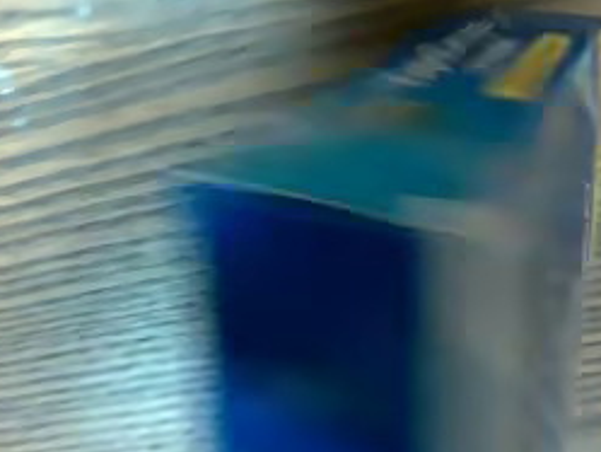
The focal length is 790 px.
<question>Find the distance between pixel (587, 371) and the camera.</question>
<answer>About 16.5 cm.</answer>
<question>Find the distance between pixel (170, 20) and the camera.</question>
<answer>About 13.3 cm.</answer>
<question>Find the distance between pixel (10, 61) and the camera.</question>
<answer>About 13.6 cm.</answer>
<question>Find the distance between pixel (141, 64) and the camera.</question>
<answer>About 13.7 cm.</answer>
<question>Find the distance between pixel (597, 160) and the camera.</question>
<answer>About 14.4 cm.</answer>
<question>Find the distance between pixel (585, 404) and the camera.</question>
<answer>About 16.9 cm.</answer>
